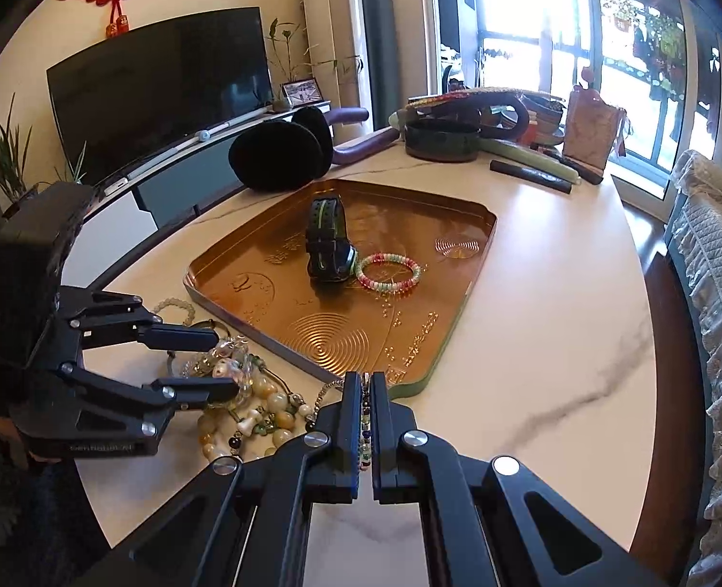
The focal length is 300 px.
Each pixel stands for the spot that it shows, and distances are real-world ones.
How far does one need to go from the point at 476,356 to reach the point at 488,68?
3.656 m

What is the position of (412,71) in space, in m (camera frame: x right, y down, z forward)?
(0.358, -1.573, 1.633)

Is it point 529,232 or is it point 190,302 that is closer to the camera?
point 190,302

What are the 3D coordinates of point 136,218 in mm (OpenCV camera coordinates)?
(-885, -303, 886)

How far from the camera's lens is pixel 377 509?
0.123m

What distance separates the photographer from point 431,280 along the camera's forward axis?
245 mm

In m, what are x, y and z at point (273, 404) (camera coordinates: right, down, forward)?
(-0.052, 0.065, 0.159)

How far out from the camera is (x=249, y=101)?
47.81 inches

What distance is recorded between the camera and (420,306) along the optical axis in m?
0.225

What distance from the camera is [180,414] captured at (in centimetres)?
16.9

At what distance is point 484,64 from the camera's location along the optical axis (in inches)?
92.93

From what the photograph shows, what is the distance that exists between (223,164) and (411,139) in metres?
1.014

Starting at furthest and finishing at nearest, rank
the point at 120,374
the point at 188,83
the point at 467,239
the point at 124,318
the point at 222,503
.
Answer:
1. the point at 188,83
2. the point at 467,239
3. the point at 120,374
4. the point at 124,318
5. the point at 222,503

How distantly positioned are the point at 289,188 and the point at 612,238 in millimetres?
474

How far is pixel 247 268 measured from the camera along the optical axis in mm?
284

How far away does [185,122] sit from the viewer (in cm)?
100.9

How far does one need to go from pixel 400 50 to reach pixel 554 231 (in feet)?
6.771

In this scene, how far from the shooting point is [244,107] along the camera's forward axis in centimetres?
121.7

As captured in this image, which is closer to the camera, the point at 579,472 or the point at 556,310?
the point at 579,472

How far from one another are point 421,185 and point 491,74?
11.082ft

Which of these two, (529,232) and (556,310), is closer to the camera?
(556,310)

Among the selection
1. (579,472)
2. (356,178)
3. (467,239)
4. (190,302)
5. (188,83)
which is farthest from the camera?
(188,83)

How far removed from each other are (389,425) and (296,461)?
1.25 inches
